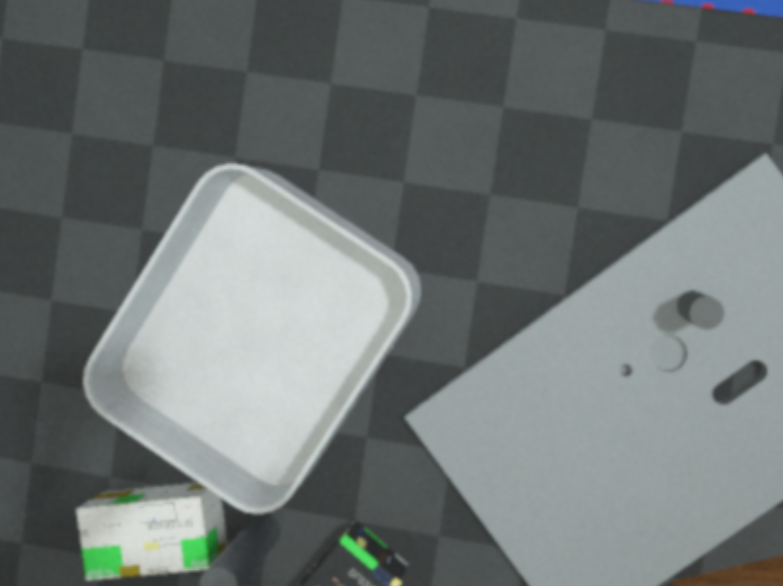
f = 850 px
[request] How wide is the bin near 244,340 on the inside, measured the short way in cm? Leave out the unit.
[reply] 11
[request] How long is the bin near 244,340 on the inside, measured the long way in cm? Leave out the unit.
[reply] 13
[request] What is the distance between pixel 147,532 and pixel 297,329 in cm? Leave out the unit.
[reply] 12
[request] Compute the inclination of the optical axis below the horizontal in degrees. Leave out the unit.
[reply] 80
